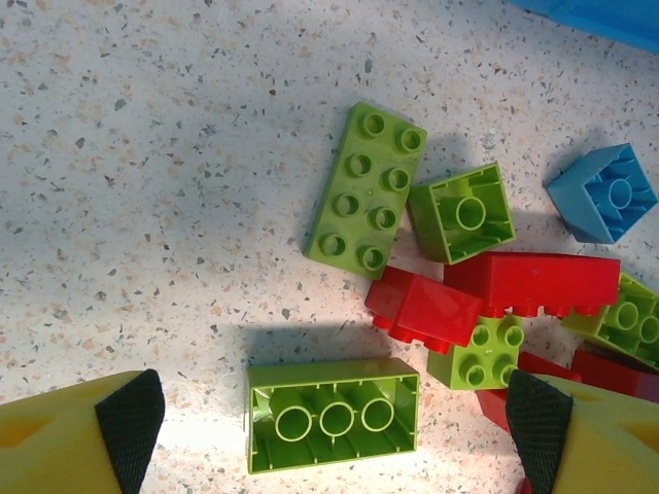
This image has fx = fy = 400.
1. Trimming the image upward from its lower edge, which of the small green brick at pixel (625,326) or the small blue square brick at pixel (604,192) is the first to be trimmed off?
the small green brick
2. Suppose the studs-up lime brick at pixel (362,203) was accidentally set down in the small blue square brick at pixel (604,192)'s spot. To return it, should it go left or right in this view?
left
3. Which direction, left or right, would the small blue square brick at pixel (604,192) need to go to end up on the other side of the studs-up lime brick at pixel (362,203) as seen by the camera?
left
